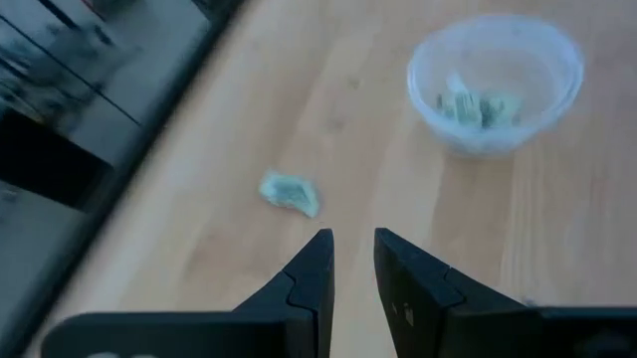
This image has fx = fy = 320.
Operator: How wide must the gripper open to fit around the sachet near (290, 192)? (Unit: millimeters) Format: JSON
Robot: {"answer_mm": 30}
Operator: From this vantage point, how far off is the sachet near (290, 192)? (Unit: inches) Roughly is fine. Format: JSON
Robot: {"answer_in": 11}
